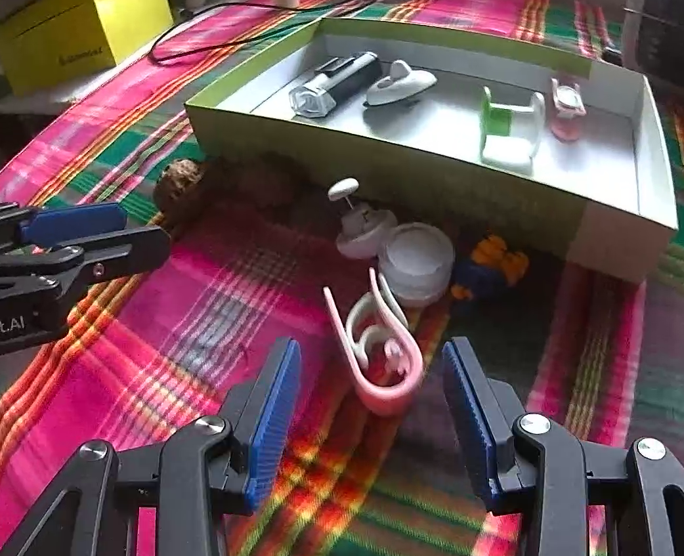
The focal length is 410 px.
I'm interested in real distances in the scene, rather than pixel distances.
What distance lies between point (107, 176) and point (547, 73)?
298 millimetres

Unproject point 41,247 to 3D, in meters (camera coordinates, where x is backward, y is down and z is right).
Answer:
(-0.157, -0.012, -0.147)

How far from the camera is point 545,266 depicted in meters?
0.15

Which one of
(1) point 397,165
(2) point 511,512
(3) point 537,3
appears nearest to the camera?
(2) point 511,512

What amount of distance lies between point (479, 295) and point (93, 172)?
0.850 ft

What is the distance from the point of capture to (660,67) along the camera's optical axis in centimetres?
20.3

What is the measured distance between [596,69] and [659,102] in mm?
87

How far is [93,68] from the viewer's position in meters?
0.39

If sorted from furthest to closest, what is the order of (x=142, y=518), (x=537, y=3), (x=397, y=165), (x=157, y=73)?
1. (x=537, y=3)
2. (x=157, y=73)
3. (x=397, y=165)
4. (x=142, y=518)

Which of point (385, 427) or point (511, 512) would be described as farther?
point (385, 427)

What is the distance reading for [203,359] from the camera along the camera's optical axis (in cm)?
14.5

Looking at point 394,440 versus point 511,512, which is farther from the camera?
point 394,440

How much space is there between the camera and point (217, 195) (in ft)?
0.66

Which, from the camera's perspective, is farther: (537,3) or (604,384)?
(537,3)

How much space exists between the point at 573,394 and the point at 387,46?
0.25 metres

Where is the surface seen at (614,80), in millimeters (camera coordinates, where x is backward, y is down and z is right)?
(-188, -121, 170)

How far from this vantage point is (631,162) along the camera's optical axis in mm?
176

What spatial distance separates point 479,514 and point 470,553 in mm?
13

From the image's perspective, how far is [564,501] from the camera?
0.178 feet

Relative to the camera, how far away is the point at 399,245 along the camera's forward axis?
0.14 meters

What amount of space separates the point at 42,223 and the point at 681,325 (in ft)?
0.95

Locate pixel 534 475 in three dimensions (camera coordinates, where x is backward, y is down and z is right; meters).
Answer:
(-0.066, 0.040, 0.037)

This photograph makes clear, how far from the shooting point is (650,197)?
14.2 cm
